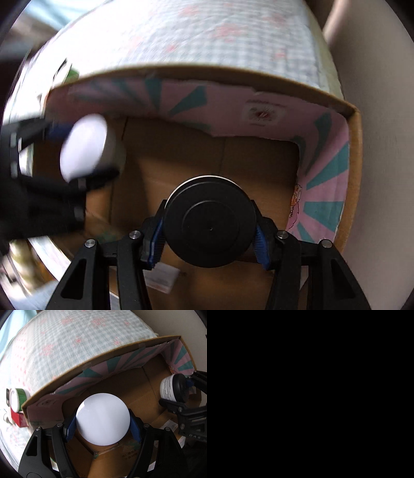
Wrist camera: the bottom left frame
Compute the depth of the white-lidded jar at (x=103, y=420) in camera coordinates. [cm]
~8.9 centimeters
Compute the depth of the spot at pixel (x=45, y=367) in camera coordinates. [cm]
~16.1 centimeters
Compute the depth of the spot at pixel (x=77, y=336) in camera coordinates. [cm]
~16.8 centimeters
Compute the depth of the spot at pixel (x=163, y=357) in camera coordinates. [cm]
~16.3 centimeters
Compute the depth of the spot at pixel (x=73, y=359) in camera coordinates. [cm]
~16.6 centimeters
